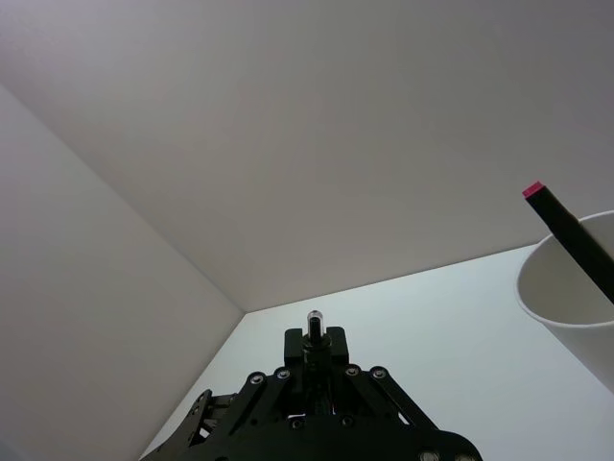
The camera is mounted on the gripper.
- I'm trying to tell which is farther from the camera, the point at 502,103 or the point at 77,229.
(A) the point at 502,103
(B) the point at 77,229
- (B) the point at 77,229
- How far back from the lens is the point at 217,384?
(A) 13.7 in
(B) 136.1 in
(C) 29.4 in
(D) 63.3 in
- (C) 29.4 in
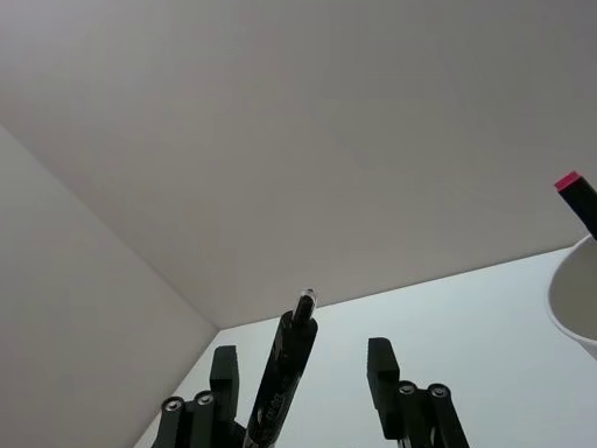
- I'm trying to tell which is farther from the camera, the point at 30,22 or the point at 278,121.
(A) the point at 278,121
(B) the point at 30,22
- (B) the point at 30,22
- How far back from the lens is the point at 489,202?
(A) 9.2 in
(B) 17.1 in
(C) 4.9 in
(D) 31.9 in
- (B) 17.1 in
